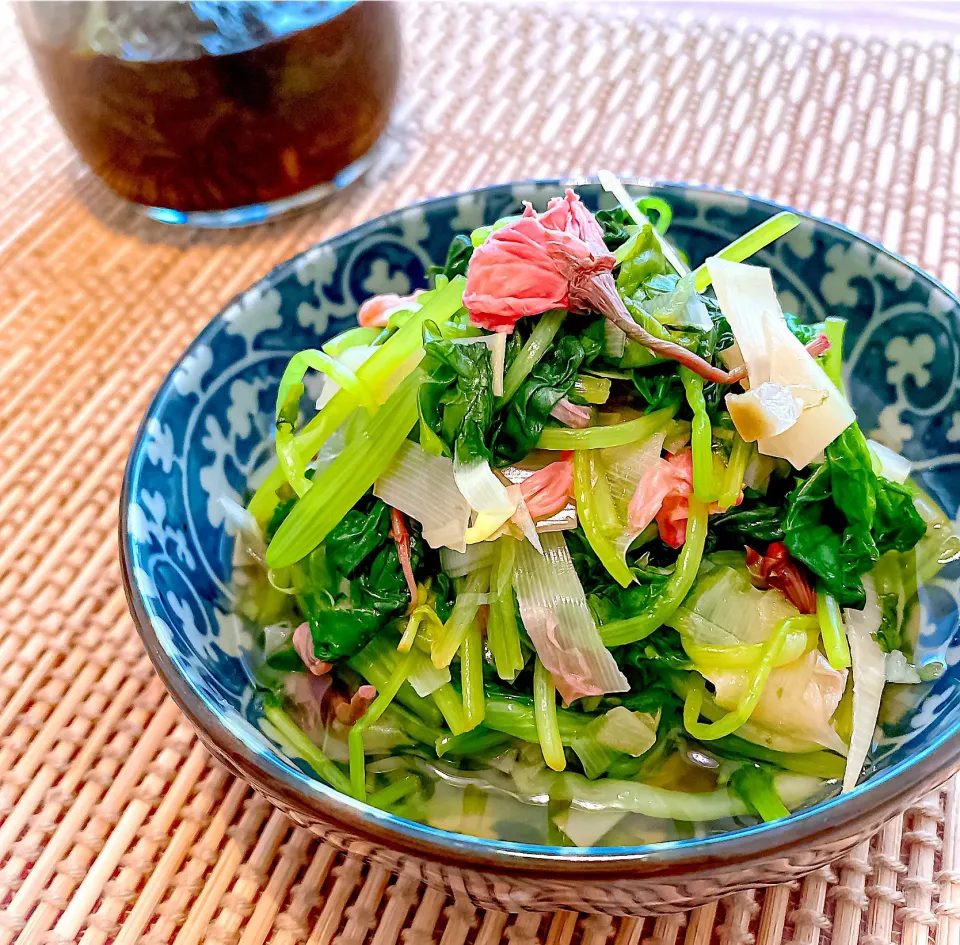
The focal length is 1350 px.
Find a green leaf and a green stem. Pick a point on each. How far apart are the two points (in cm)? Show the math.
Green leaf: at (848, 519), depth ≈ 18.1 cm
Green stem: at (366, 382), depth ≈ 19.0 cm
Offset across the image ≈ 6.8 cm
Depth offset = 19.0 - 18.1 = 0.9 cm
Distance = √(offset across the image² + depth offset²) = √(6.8² + 0.9²) = 6.9 cm
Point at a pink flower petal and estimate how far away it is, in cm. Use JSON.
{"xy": [383, 308], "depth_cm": 21.1}
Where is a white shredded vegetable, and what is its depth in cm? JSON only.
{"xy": [863, 681], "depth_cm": 17.8}
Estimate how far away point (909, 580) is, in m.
0.197
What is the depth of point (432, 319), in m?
0.190
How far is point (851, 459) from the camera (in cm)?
18.0
